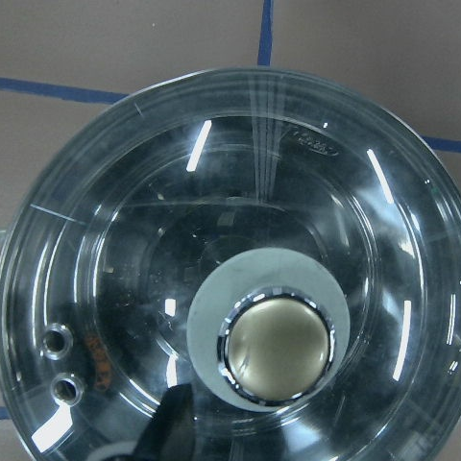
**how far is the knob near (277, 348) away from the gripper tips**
From the fingertips, the distance to the knob near (277, 348) comes to 2.4 cm.

